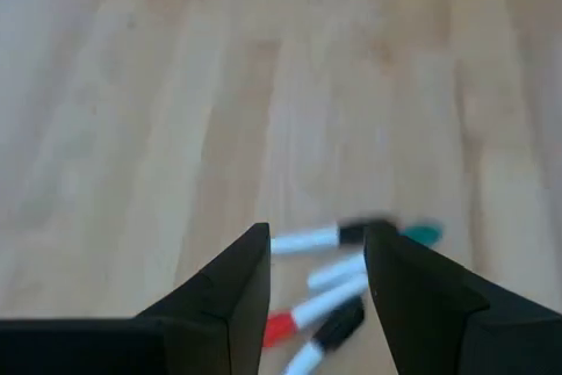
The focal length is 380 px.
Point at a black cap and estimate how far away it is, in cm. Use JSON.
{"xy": [343, 322], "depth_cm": 21.9}
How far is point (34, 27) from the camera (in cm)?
36.8
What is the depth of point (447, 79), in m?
0.29
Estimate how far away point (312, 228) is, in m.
0.25
